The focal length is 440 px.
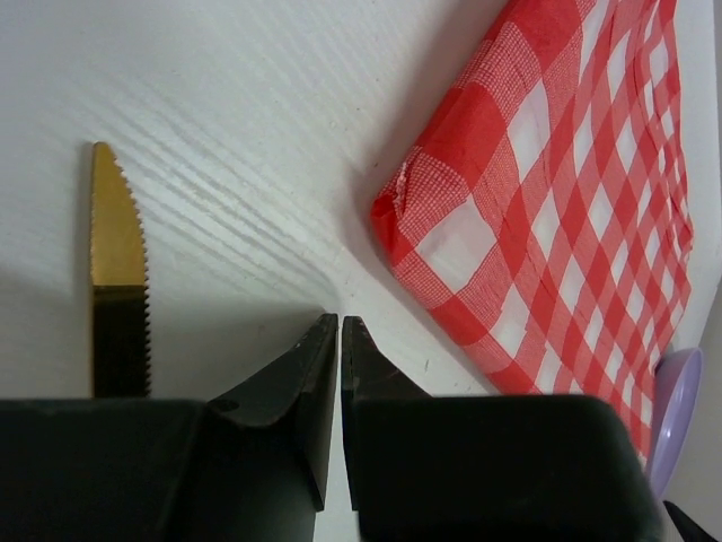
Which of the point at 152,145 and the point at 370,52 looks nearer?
the point at 152,145

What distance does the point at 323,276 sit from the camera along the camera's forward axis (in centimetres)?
14.7

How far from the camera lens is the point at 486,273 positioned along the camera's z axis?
17.6 cm

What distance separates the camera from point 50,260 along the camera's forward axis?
95 mm

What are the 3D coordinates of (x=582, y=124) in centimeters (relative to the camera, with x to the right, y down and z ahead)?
(11.0, -7.6, 21.9)

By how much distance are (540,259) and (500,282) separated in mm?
45

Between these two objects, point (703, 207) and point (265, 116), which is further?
point (703, 207)

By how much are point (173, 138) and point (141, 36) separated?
0.073 feet

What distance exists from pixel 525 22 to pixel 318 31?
0.07 m

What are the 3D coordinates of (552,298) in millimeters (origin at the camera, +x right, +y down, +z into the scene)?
(101, 11, 237)

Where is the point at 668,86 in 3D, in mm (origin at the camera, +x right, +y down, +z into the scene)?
(212, -133, 304)

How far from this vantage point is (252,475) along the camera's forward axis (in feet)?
0.17

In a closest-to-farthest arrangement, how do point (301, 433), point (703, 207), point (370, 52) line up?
point (301, 433), point (370, 52), point (703, 207)

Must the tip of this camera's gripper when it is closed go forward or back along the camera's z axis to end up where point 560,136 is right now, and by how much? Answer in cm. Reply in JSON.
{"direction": "forward", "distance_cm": 4.5}

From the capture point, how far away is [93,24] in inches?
3.63

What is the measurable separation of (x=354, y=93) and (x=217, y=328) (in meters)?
0.09

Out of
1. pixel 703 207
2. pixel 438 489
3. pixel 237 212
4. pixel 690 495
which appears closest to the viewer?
pixel 438 489

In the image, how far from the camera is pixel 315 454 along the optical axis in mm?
96

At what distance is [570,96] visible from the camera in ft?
0.60

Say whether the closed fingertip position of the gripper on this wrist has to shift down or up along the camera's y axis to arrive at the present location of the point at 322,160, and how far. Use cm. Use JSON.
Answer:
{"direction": "up", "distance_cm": 5.3}

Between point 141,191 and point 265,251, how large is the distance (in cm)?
3.8

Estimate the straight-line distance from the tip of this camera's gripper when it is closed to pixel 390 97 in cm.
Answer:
8.0

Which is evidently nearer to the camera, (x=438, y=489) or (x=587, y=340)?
(x=438, y=489)

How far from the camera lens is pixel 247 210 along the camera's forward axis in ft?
0.41

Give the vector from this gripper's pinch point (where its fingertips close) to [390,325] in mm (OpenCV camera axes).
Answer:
(16, 3, 24)

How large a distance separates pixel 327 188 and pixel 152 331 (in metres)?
0.07

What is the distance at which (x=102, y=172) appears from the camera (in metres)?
0.10
